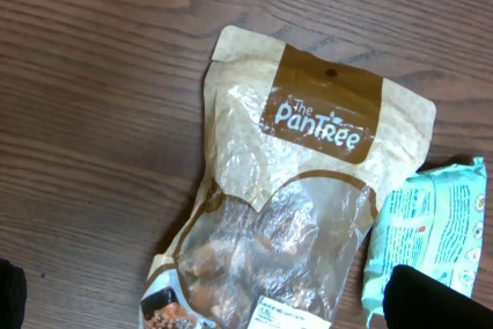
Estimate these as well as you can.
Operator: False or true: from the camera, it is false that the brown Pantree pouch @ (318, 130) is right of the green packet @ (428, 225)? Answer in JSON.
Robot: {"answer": "true"}
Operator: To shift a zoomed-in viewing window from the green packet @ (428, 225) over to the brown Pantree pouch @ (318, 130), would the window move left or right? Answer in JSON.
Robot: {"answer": "left"}
